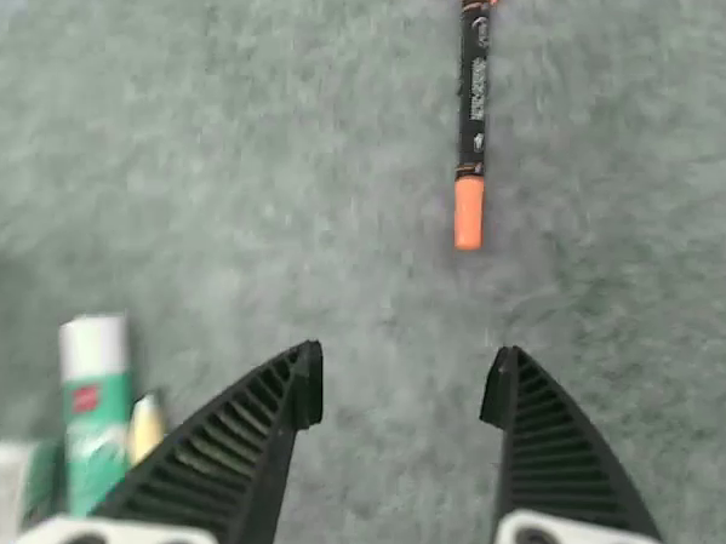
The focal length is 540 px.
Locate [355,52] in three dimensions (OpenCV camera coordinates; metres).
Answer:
(-0.003, -0.095, 0.236)

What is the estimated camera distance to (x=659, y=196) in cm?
21.2

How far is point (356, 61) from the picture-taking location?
235 millimetres

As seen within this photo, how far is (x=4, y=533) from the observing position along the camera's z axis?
189 mm

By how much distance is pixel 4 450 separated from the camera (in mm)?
196

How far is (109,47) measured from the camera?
0.806 ft

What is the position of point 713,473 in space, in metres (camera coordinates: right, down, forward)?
(0.123, 0.071, 0.191)

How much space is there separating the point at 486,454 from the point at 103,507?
14.8 cm

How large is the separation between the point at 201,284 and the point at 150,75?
0.321ft

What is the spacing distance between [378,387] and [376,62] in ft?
0.45

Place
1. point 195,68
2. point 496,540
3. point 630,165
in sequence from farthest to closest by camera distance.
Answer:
1. point 195,68
2. point 630,165
3. point 496,540

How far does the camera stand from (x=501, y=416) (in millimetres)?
113

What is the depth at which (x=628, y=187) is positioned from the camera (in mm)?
214

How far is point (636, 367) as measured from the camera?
20.0 cm

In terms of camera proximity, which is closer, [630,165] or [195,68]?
[630,165]

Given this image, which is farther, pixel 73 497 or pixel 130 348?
pixel 130 348

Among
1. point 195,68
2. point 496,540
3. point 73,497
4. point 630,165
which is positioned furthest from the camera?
point 195,68

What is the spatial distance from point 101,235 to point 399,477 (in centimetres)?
15.3

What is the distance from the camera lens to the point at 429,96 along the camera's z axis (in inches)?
9.02

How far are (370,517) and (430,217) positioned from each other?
115mm

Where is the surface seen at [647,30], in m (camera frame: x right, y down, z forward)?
(0.119, -0.101, 0.227)

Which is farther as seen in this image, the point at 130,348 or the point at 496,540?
the point at 130,348

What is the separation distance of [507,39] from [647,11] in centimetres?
6.0
